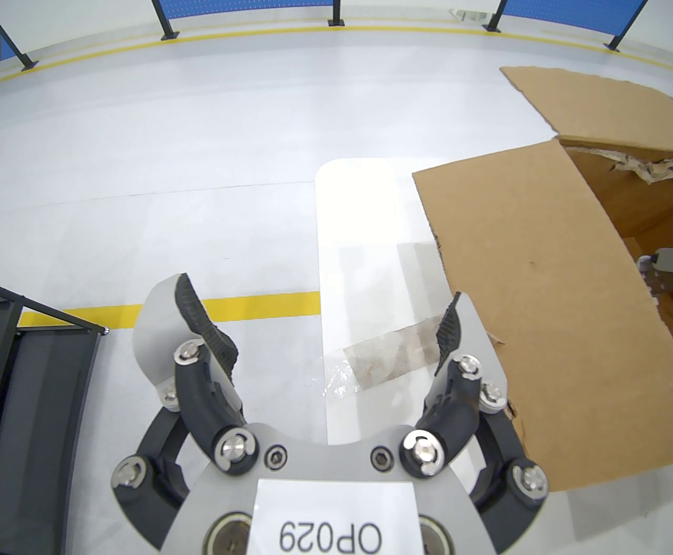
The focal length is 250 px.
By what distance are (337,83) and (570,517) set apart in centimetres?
208.8

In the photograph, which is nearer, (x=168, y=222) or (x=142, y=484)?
(x=142, y=484)

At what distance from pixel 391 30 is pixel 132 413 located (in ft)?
9.961

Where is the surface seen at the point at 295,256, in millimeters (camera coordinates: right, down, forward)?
(-128, -112, 1063)

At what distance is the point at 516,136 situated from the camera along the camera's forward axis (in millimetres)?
1400

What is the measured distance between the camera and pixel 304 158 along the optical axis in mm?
1305

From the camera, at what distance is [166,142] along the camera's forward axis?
4.488ft

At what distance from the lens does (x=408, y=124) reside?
1425mm

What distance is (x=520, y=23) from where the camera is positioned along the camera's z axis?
212.0 cm

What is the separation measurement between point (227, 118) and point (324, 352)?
168.2 centimetres

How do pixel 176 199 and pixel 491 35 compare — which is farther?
pixel 491 35

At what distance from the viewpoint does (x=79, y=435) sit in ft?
2.618

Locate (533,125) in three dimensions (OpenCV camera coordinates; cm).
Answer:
(128.0, -96.6, 144.8)

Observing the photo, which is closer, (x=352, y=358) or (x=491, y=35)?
(x=352, y=358)

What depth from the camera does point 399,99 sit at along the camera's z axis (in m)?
1.533

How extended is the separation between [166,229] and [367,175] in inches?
42.80

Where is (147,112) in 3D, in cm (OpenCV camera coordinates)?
(-111.6, -106.4, 148.8)

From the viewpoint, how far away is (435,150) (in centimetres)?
133.7

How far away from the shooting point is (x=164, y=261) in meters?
1.058

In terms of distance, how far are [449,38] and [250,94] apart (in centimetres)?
174.3

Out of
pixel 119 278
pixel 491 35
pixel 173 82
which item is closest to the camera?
pixel 119 278

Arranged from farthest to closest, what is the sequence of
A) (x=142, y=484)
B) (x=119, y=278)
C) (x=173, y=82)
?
(x=173, y=82) > (x=119, y=278) > (x=142, y=484)

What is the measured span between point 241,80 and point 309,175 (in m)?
1.031
